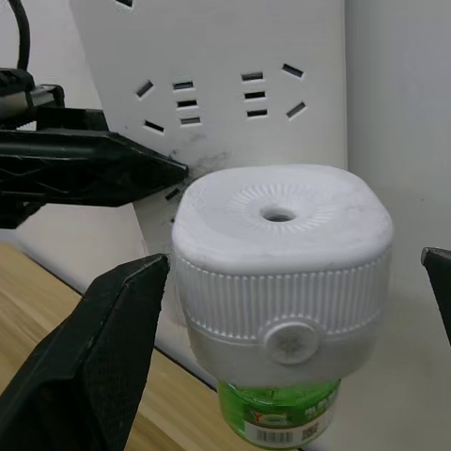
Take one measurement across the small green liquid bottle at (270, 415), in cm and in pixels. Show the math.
Real size: about 4.0 cm
Endpoints: (223, 415), (332, 415)
Size in pixels = 332 - 223 = 109 px
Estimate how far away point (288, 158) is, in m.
0.15
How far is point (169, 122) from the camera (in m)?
0.14
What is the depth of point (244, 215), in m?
0.10
